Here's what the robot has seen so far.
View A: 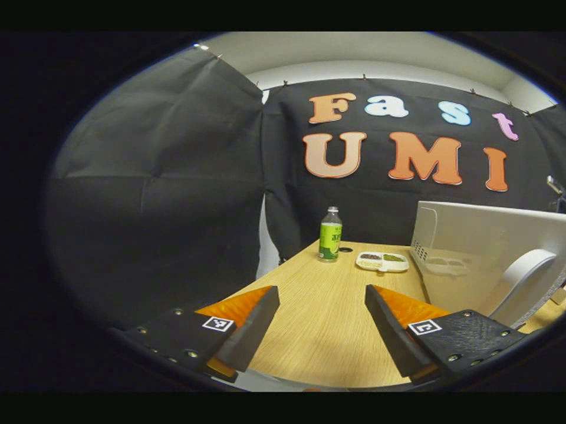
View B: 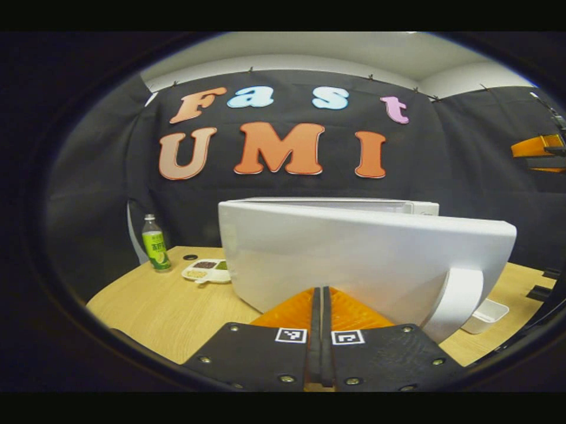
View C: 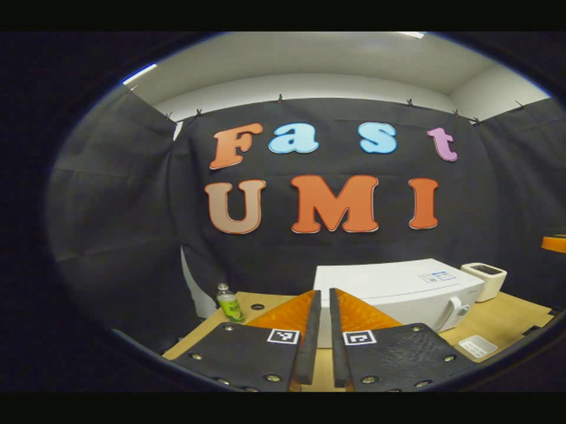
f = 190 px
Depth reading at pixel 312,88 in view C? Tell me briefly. The depth is 91.6 cm.
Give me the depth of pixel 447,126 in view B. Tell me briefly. Close to 77.9 cm.
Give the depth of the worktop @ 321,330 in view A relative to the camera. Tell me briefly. Depth: 25.0 cm.
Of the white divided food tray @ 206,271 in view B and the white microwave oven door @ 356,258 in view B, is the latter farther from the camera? no
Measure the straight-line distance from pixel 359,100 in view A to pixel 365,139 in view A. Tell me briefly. Close to 30.3 cm.
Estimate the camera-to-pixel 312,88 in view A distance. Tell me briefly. About 95.5 cm.
